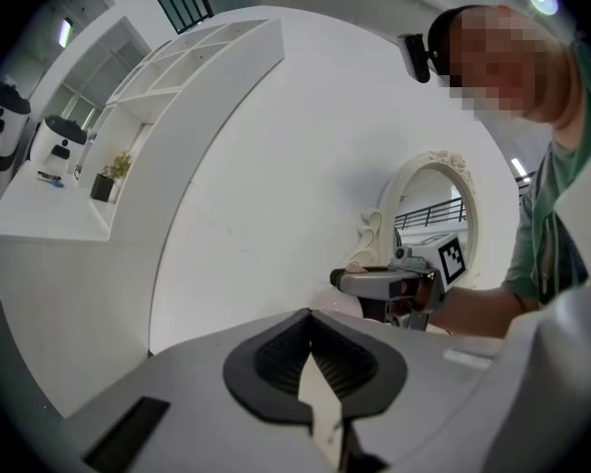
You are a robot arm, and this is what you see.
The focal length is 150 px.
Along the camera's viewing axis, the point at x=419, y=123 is 474 millimeters out.
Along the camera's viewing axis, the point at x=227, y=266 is 515 millimeters out.
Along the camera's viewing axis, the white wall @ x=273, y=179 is 513 millimeters out.
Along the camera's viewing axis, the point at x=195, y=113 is 391 millimeters out.
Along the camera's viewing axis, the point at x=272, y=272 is 503 millimeters out.
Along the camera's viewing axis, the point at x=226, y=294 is 511 millimeters out.
